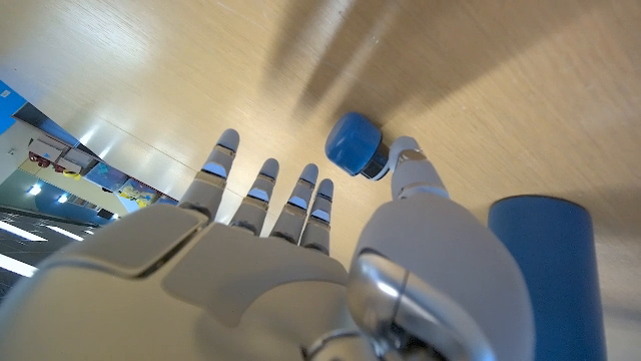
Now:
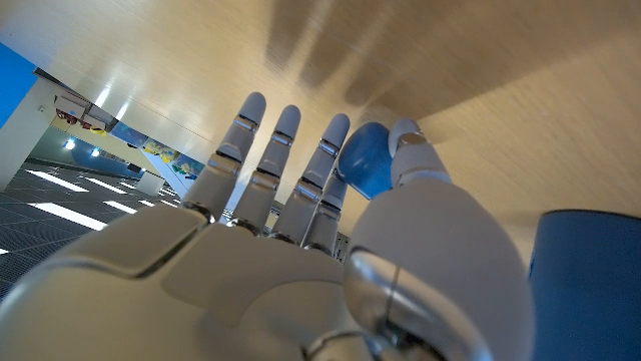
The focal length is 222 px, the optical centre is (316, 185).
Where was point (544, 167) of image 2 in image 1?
[477, 157]
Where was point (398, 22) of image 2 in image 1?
[359, 44]
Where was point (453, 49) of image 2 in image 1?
[396, 62]
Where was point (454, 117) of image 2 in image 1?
[406, 118]
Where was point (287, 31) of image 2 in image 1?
[281, 55]
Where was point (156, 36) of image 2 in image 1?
[168, 65]
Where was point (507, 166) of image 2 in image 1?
[452, 161]
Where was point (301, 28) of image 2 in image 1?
[292, 52]
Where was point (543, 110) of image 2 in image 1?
[462, 105]
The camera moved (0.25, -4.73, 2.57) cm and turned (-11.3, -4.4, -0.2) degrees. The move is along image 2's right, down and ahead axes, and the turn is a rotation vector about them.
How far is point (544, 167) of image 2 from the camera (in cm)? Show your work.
In image 1: (477, 157)
Lens distortion: small
Without the rotation = (477, 157) rotated by (11.3, 4.4, 0.2) degrees = (514, 108)
Shift in y = 108 - 167 = -59 px
Pixels from centre = 108 - 185 = -77 px
Depth = (focal length * move down - pixels from centre * move ahead) / shift = (222 * (-4.73) - (-77) * 2.57) / (-59) = (-1050.06 - (-197.89)) / (-59) = -852.17 / (-59) = 14.4 cm
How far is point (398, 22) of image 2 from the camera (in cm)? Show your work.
In image 1: (359, 44)
Lens distortion: small, but non-square pixels can throw off triangulation
Estimated depth: about 10.4 cm
